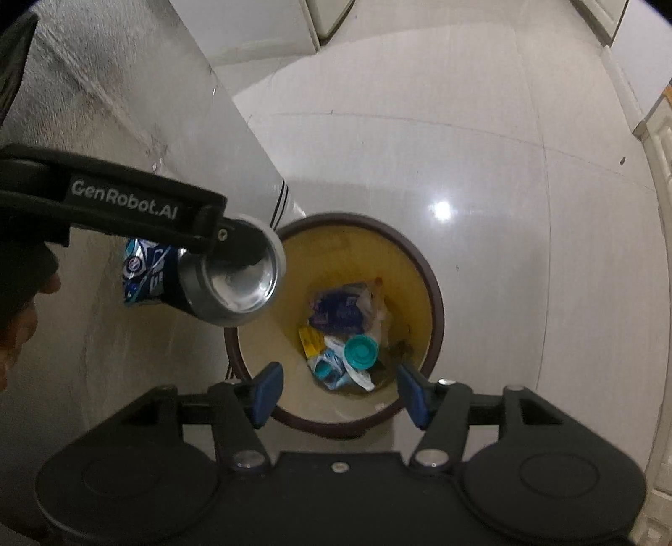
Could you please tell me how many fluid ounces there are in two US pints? There are 32 US fluid ounces in two US pints.
depth from camera for the bin at (437, 311)
I need it in cm. 31.4
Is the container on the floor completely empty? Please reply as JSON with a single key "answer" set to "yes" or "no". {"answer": "no"}
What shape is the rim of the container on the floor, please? Round.
does point (206, 311) sit further than 6.2 centimeters away from the lens Yes.
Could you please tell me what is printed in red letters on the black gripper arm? The letters are white: "GenRobot.AI".
